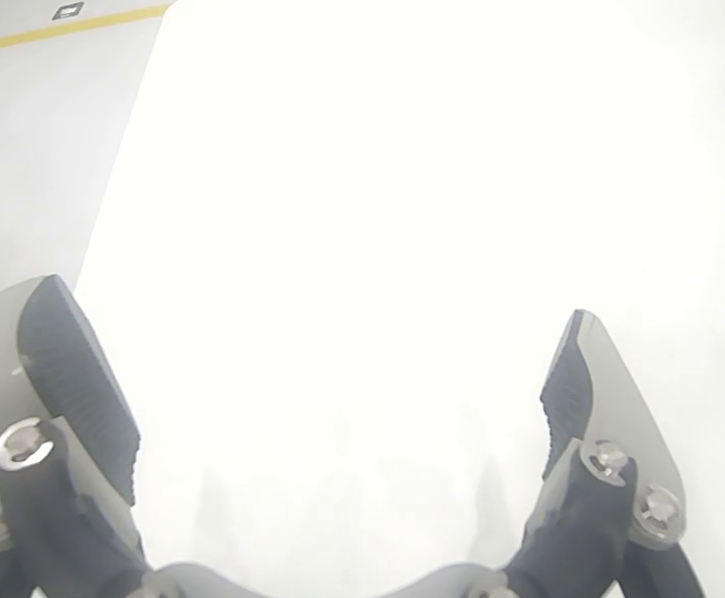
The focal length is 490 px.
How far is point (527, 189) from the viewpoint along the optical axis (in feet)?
0.984

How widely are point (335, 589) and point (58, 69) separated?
2.415 meters

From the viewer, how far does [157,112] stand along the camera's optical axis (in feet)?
1.275

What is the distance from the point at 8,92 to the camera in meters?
1.885

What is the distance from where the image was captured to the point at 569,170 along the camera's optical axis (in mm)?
305

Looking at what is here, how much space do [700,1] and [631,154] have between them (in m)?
0.210

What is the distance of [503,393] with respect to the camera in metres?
0.230

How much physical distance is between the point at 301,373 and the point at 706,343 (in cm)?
19.5

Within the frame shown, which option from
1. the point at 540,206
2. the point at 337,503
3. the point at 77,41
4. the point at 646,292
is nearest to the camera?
the point at 337,503

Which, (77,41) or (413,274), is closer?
(413,274)

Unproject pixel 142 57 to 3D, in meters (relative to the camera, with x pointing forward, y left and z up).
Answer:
(1.884, 0.893, 0.984)

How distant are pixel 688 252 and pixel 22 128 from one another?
216.8 cm

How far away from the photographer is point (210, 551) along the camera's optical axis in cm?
20.3

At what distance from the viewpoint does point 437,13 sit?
0.421m

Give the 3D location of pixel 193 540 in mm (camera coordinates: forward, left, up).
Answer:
(206, 74, -106)

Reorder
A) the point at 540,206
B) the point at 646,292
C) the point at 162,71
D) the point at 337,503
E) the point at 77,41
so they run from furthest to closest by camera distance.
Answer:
1. the point at 77,41
2. the point at 162,71
3. the point at 540,206
4. the point at 646,292
5. the point at 337,503

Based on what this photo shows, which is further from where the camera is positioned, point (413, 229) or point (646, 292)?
point (413, 229)

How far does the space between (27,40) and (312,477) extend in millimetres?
2790

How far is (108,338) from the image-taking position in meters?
0.271

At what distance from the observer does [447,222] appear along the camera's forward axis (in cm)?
29.1

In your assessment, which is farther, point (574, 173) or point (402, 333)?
point (574, 173)

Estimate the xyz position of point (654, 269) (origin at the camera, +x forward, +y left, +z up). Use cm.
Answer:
(26.0, -15.3, 1.5)

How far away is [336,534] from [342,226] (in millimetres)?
172
